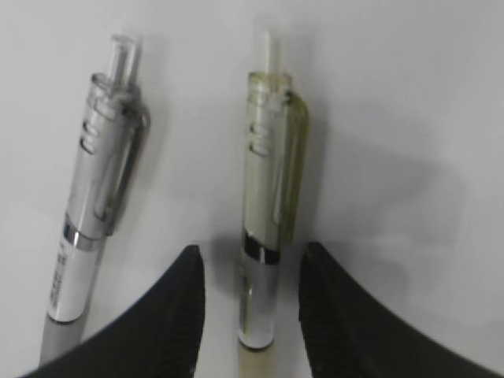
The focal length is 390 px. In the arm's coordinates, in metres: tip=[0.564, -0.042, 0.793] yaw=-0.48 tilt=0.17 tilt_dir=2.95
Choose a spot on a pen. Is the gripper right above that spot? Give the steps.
Pen: at (277, 112)
Spot straight below the gripper: (249, 255)
Error right in the image ≈ 0.008 m
Error up in the image ≈ 0.048 m
Image right, in the arm's axes = (cos(yaw), sin(yaw)) = (cos(-0.48), sin(-0.48)) = (0.887, -0.462)
Image up, in the arm's axes = (-sin(yaw), cos(yaw)) = (0.462, 0.887)
Move = error right × image right + error up × image up = 0.008 × (0.887, -0.462) + 0.048 × (0.462, 0.887) = (0.029, 0.039) m
Goal = tip + move = (0.564, -0.042) + (0.029, 0.039) = (0.593, -0.003) m
Distance to move = √(0.029² + 0.039²) = 0.049 m
Lined up (within 0.02 m)? 0.049 ≥ 0.02, so no
